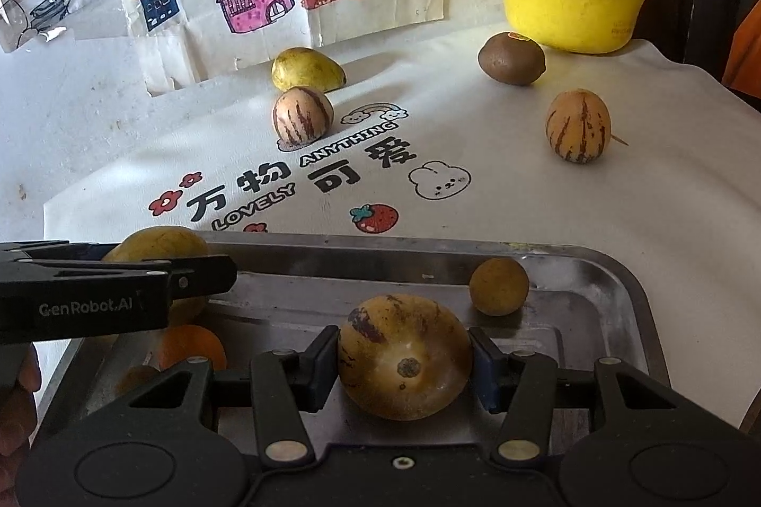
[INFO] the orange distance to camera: 156 mm
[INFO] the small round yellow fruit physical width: 28 mm
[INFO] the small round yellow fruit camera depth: 175 mm
